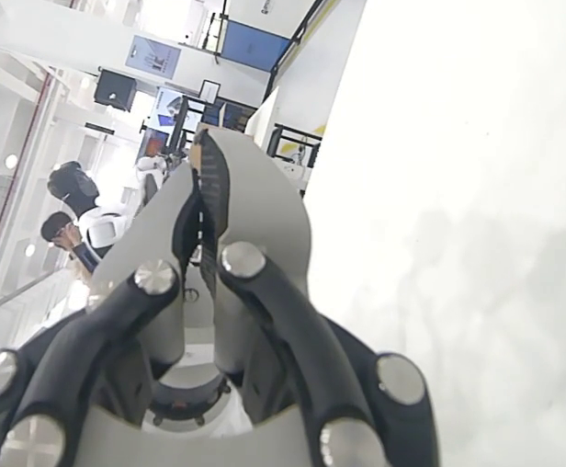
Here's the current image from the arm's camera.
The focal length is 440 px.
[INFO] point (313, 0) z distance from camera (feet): 11
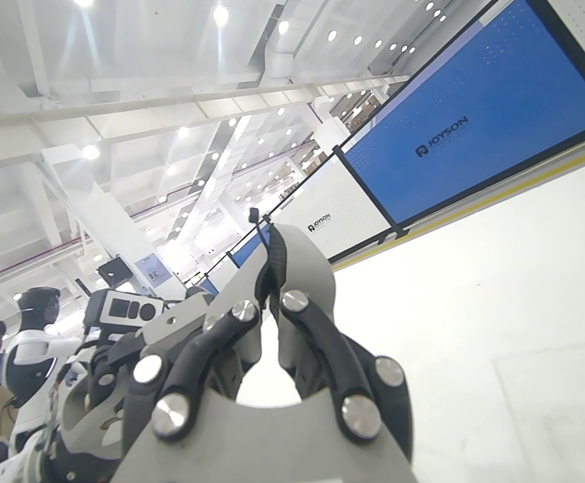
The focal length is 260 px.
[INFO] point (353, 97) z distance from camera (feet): 34
